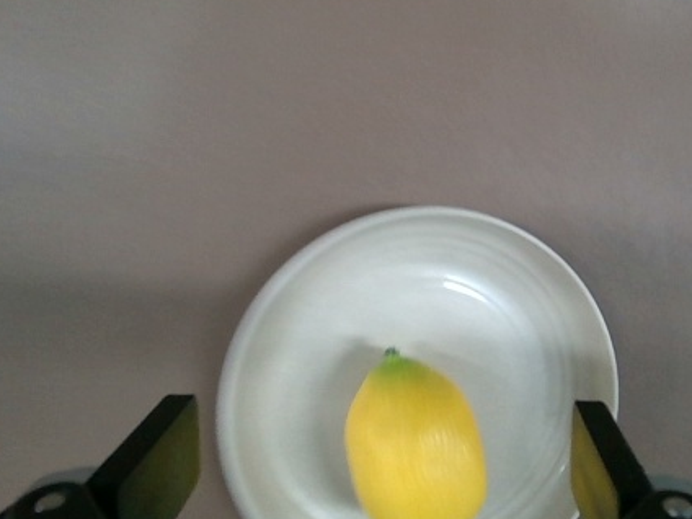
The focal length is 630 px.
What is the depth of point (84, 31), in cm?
30.2
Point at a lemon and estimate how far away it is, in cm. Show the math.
Position in the image: (415, 454)
Edge pixels: (347, 461), (478, 433)
Span in the image = √((478 - 347)² + (461 - 433)²) = 134 px
Real span ≈ 5.9 cm
Distance = focal length × real span / span in the image = 630 × 5.9 / 134 = 27.7 cm
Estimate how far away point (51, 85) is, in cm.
29.9
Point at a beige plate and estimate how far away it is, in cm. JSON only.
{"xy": [276, 364], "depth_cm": 30.6}
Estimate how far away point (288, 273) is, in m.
0.299
